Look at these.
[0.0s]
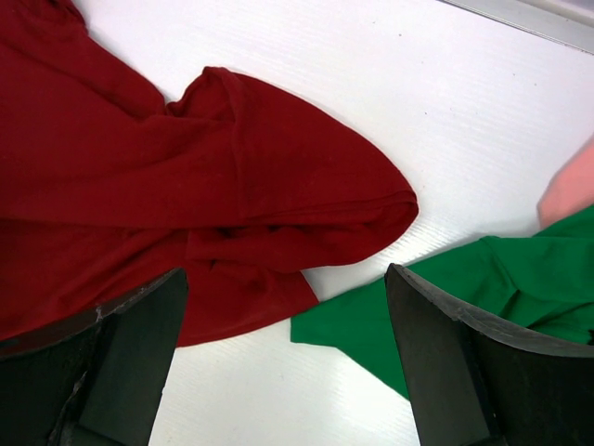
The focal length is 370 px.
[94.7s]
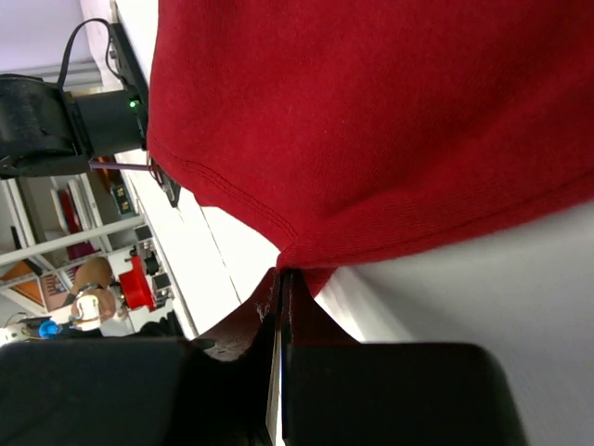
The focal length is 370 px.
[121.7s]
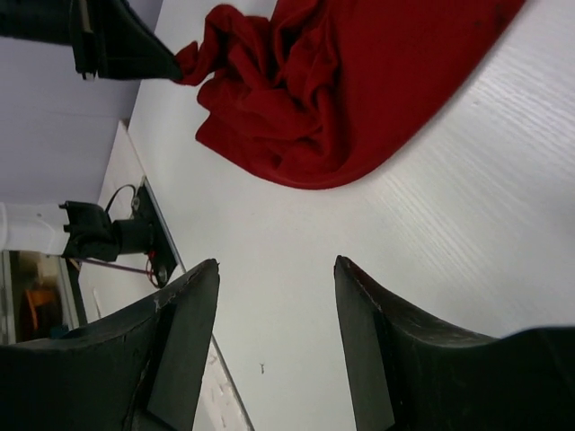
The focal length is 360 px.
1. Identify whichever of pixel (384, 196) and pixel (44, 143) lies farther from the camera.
pixel (44, 143)
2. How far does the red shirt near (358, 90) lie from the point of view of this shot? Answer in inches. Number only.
11.4
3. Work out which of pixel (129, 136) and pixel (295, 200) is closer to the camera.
pixel (295, 200)
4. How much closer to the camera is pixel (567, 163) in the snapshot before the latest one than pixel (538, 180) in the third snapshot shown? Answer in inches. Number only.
5.7
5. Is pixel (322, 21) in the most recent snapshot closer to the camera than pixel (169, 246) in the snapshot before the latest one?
yes
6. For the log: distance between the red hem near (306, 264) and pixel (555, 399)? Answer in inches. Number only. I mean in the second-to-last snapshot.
3.1
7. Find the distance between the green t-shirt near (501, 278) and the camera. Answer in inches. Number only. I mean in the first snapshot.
11.3
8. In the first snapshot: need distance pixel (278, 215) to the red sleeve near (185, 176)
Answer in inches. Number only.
3.3
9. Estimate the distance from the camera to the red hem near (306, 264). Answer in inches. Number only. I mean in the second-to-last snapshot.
5.2
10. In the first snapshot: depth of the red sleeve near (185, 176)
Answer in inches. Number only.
11.8
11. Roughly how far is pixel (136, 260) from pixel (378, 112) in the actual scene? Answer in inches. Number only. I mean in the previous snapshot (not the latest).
41.5
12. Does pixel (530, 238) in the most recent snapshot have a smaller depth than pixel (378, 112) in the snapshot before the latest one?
no
